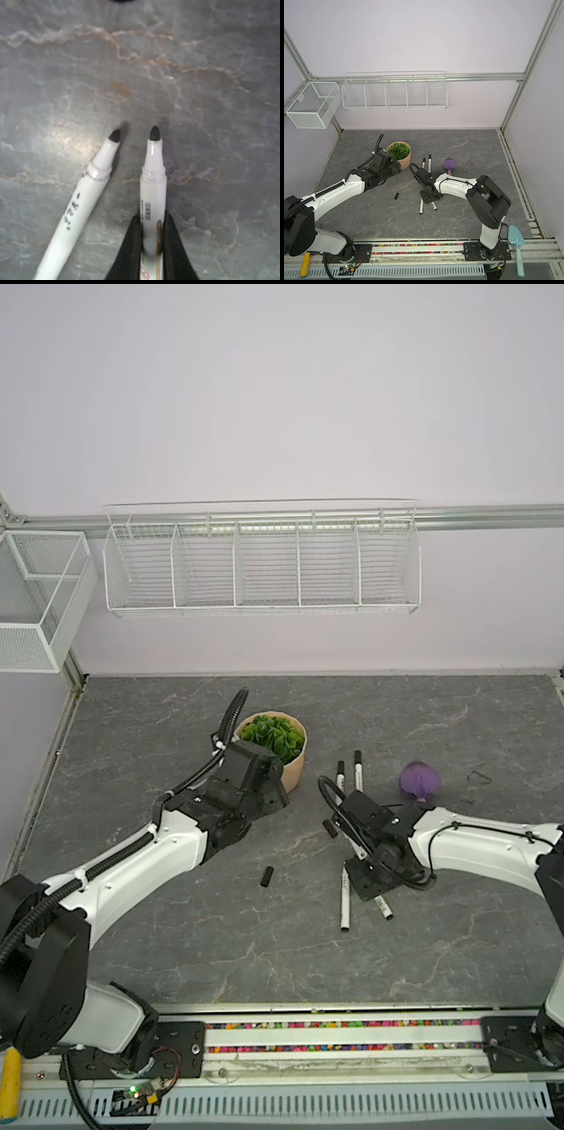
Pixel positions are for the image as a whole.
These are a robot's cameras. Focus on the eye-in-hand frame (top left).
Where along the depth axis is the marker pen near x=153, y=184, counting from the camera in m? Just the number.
0.075
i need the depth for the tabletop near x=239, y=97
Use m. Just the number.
0.072
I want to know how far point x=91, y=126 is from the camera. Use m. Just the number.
0.084
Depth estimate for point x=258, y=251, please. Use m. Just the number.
0.098
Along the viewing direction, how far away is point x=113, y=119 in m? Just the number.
0.081
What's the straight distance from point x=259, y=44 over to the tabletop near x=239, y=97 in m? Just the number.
0.022
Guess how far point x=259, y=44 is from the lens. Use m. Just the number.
0.065
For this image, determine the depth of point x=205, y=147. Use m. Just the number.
0.081
